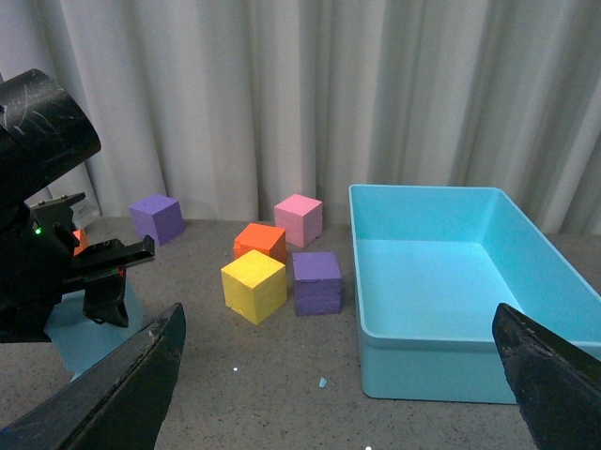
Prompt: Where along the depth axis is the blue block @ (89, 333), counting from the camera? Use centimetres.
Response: Somewhere near 30.1 centimetres.

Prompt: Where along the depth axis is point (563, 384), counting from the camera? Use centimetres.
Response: Somewhere near 7.4 centimetres.

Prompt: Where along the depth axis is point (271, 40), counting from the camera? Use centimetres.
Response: Somewhere near 57.3 centimetres.

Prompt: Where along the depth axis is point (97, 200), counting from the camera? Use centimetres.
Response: Somewhere near 72.9 centimetres.

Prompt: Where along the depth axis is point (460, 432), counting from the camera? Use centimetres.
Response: Somewhere near 34.9 centimetres.

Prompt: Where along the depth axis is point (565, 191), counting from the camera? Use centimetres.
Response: Somewhere near 65.3 centimetres.

